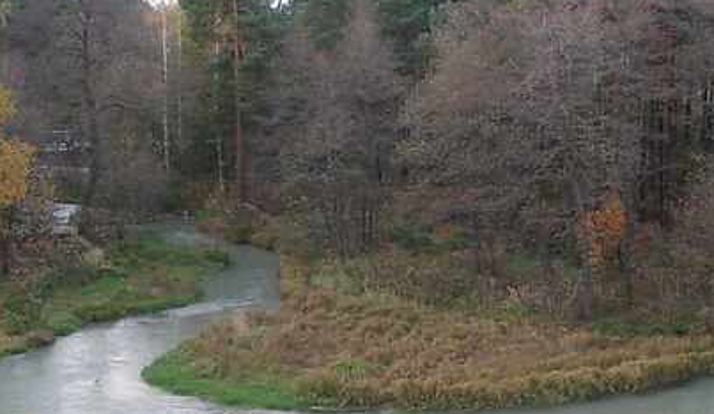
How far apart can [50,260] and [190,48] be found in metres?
23.3

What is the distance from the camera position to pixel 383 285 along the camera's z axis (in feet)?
89.7

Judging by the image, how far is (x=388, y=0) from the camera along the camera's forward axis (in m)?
40.8

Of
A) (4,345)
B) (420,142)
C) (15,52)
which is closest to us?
(4,345)

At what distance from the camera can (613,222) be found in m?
25.3

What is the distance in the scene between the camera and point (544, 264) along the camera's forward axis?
25155mm

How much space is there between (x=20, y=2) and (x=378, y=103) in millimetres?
31776

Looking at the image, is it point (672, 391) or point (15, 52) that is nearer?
point (672, 391)

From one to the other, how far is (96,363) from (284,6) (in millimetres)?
37773

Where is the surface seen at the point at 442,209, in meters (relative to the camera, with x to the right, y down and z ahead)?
(2.54, 0.08, 26.55)

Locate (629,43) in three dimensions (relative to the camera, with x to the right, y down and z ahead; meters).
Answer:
(7.66, -4.61, 24.76)

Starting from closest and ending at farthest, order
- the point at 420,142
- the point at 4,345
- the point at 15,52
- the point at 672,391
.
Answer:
1. the point at 672,391
2. the point at 4,345
3. the point at 420,142
4. the point at 15,52

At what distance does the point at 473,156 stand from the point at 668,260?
22.1 feet

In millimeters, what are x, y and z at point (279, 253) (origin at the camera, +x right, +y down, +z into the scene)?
(-3159, 1922, 36833)

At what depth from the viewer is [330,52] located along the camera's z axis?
41289mm

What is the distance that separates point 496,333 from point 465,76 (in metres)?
7.84

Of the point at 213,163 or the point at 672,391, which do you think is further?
the point at 213,163

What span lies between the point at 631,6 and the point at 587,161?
548cm

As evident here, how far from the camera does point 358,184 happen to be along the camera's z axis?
32.6m

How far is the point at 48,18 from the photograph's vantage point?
49552 millimetres

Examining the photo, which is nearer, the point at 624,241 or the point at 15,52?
the point at 624,241

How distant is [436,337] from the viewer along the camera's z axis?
72.6 feet

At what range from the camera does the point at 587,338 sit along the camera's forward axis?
21476 mm
